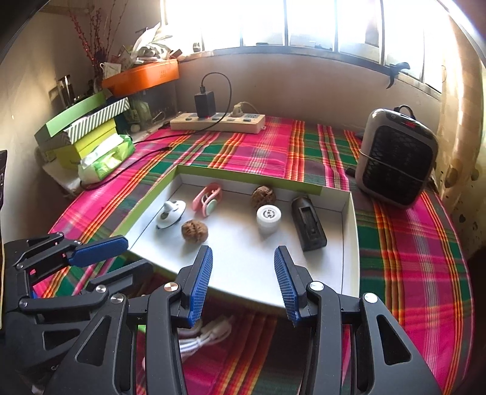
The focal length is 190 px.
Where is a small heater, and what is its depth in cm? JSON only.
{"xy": [397, 156], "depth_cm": 17.6}
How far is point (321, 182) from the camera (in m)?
0.27
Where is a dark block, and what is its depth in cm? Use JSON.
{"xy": [309, 225], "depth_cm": 18.4}
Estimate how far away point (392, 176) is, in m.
0.19
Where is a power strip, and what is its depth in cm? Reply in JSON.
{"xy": [238, 125], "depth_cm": 40.5}
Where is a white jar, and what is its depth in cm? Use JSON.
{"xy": [268, 219], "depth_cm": 19.6}
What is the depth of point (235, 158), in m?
0.33
